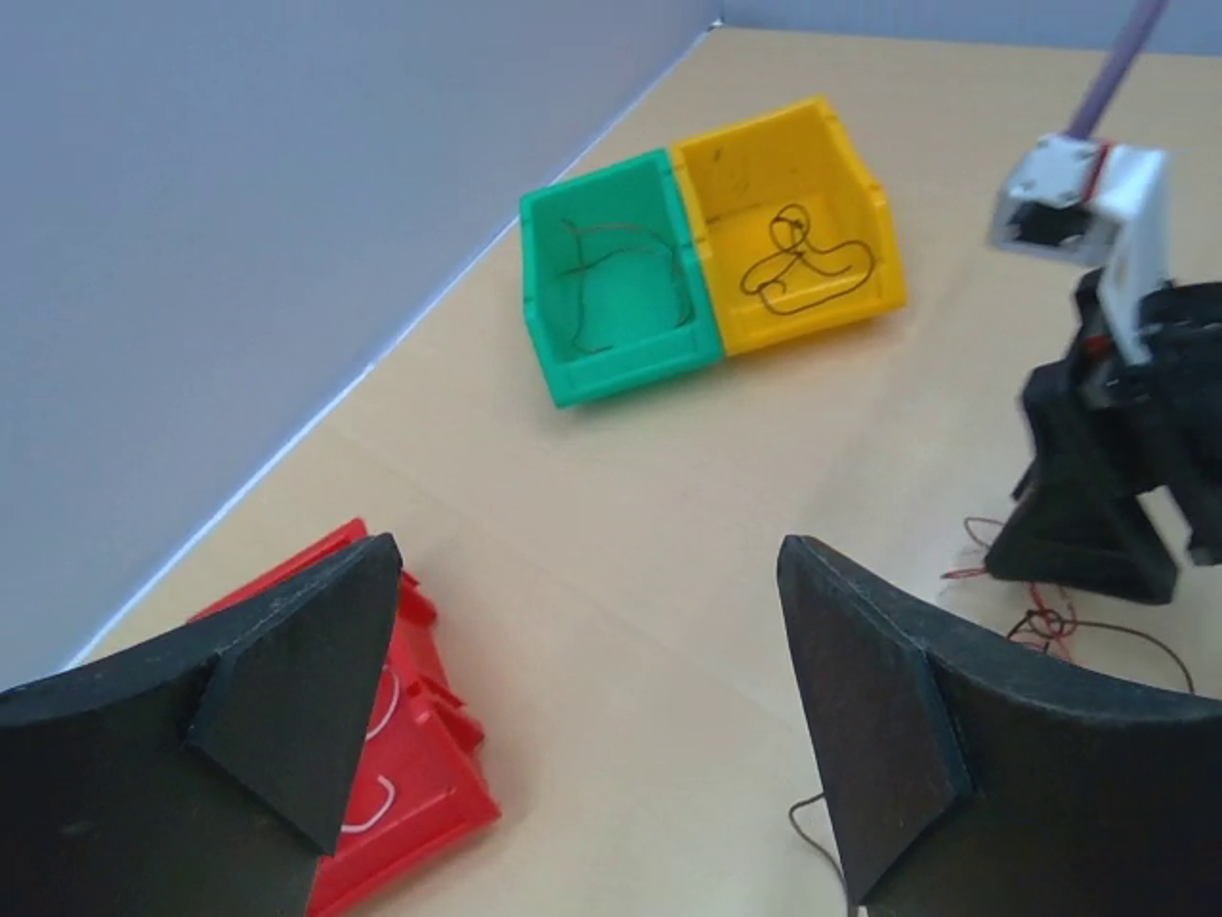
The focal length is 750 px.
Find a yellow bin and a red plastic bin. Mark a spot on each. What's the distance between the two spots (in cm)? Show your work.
Yellow bin: at (787, 211), depth ~ 58.3 cm
Red plastic bin: at (417, 801), depth ~ 38.4 cm
Gap across the image ~ 44.3 cm
Depth gap = 58.3 - 38.4 = 19.9 cm
Distance = sqrt(gap across the image**2 + depth gap**2) = sqrt(44.3**2 + 19.9**2) = 48.6 cm
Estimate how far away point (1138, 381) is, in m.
0.244
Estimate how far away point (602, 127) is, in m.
0.760
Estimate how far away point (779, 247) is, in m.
0.562
